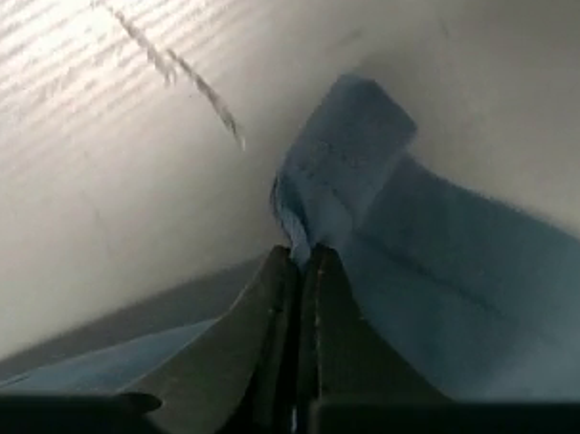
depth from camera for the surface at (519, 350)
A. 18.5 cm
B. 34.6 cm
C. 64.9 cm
A. 18.5 cm
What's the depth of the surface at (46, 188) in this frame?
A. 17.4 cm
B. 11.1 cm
A. 17.4 cm
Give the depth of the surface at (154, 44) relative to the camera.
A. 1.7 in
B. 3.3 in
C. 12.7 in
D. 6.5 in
D. 6.5 in
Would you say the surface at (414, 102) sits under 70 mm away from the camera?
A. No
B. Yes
A. No
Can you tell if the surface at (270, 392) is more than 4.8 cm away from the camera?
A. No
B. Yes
B. Yes
